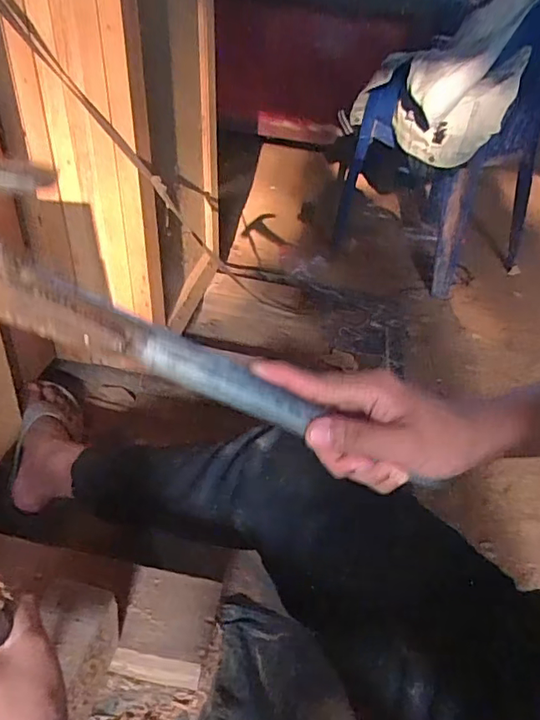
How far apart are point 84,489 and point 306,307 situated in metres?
0.713

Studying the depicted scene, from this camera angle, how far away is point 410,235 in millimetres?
1968

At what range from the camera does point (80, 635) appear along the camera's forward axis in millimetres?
543

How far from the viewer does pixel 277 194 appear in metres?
2.133

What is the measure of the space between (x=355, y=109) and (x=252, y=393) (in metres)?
1.422

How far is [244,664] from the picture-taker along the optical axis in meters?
0.697

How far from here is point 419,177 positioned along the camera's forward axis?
6.957 ft

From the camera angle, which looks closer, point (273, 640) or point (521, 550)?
point (273, 640)

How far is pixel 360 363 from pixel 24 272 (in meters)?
1.137

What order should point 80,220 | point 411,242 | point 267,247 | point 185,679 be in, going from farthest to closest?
point 411,242 → point 267,247 → point 80,220 → point 185,679

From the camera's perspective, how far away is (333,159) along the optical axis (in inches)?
87.33

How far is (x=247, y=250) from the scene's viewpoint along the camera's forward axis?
1642mm

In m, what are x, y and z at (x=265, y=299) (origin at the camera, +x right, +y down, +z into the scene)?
(-0.011, -0.148, 1.313)

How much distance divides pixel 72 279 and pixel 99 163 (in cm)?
22.3

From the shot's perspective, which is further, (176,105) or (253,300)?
(253,300)

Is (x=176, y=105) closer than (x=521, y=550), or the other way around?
(x=521, y=550)

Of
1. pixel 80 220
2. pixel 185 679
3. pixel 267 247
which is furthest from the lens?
pixel 267 247

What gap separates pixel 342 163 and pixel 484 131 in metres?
0.903

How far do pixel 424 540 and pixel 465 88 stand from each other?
1.100 metres

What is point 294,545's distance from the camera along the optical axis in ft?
2.002

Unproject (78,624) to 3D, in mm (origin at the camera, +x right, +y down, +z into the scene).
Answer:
(-196, 271, 551)

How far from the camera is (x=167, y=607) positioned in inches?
27.52

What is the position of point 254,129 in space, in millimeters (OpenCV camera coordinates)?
(-58, -862, 2016)
